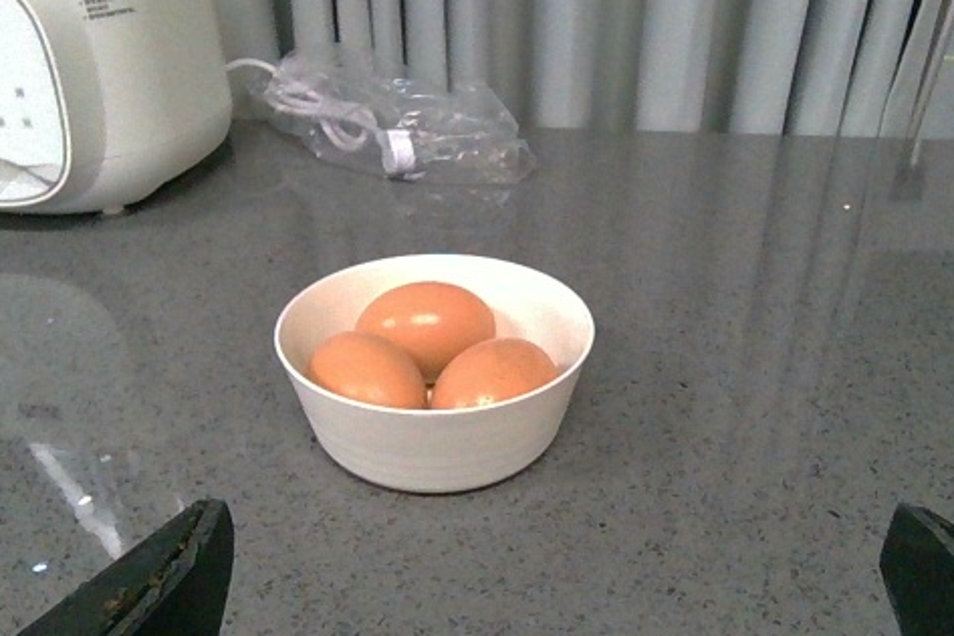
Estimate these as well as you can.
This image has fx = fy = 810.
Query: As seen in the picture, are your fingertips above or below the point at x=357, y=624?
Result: Above.
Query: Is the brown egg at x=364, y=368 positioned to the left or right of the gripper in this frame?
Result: Left.
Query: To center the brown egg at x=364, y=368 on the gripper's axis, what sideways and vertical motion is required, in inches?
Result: Left 1.9 inches, then down 3.1 inches.
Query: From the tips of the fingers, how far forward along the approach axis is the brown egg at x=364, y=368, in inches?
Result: 6.6 inches.
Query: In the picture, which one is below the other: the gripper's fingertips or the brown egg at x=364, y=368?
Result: The gripper's fingertips.
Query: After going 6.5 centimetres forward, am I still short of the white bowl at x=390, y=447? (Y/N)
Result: Y.
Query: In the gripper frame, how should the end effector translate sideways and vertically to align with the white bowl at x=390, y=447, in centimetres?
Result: Left 3.9 centimetres, then down 9.6 centimetres.
